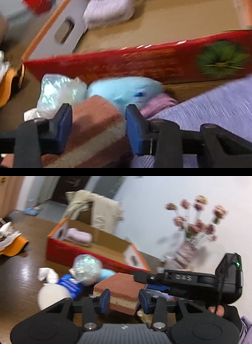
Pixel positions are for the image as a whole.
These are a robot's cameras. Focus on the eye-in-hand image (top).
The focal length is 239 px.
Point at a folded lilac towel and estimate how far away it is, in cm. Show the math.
Pixel: (109, 9)
Endpoints: (83, 16), (134, 2)
Size in the image = sqrt((134 - 83)**2 + (16 - 2)**2) = 53 px
Actual size ~ 10.2 cm
Depth = focal length * actual size / size in the image = 239 * 10.2 / 53 = 46.0 cm
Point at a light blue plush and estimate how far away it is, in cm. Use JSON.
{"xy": [124, 89], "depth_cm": 23.7}
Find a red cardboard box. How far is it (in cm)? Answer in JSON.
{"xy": [130, 60], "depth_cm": 26.8}
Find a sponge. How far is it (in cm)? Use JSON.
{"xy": [95, 118], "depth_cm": 15.2}
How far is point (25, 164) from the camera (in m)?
0.06
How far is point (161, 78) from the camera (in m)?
0.27
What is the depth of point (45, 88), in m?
0.26
